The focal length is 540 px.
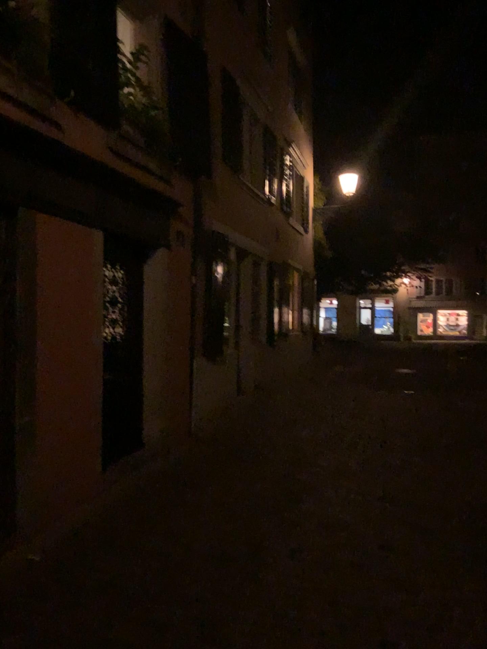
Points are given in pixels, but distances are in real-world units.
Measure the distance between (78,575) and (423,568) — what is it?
6.33ft

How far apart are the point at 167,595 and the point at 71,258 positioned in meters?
2.35

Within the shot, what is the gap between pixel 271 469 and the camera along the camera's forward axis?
15.8 feet

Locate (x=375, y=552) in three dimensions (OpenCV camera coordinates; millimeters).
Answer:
(796, 1409, 3242)

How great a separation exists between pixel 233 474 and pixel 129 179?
2700 millimetres

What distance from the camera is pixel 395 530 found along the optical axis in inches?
140

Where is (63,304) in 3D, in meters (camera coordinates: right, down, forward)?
(-1.28, -0.09, 3.87)

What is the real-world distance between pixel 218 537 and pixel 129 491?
1.02 metres

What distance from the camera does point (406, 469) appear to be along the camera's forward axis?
4.78 metres

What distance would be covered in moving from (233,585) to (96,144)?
3.26 metres

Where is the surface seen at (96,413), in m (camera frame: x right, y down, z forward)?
(-1.16, 0.76, 4.29)

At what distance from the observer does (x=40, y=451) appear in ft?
11.9

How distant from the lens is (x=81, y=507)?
3924mm

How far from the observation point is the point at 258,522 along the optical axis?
371 centimetres

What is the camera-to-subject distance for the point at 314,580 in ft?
9.71

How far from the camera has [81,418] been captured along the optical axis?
4.10m

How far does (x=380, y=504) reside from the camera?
13.0 feet
